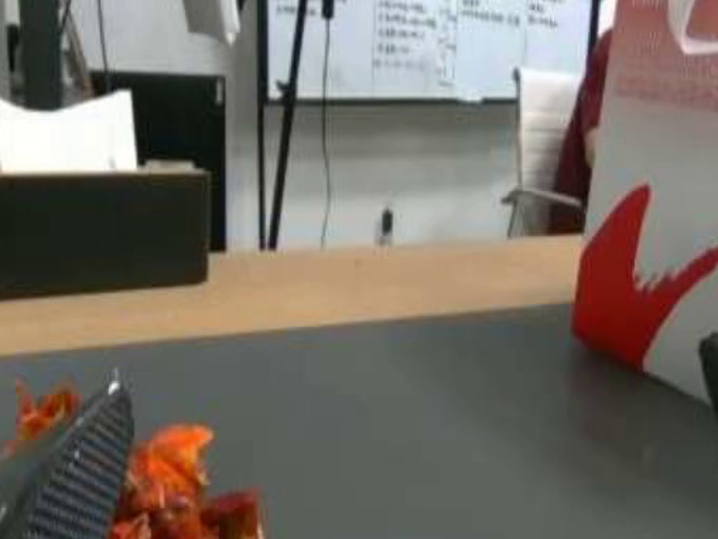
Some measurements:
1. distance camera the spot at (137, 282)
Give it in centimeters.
Around 60.1 cm.
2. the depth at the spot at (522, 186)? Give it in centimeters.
Around 204.1 cm.
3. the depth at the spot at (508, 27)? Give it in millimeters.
Approximately 2776 mm.
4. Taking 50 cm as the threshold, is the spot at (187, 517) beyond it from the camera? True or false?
false
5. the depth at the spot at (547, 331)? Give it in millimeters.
548 mm.
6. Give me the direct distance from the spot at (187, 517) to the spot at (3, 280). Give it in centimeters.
37.1 cm
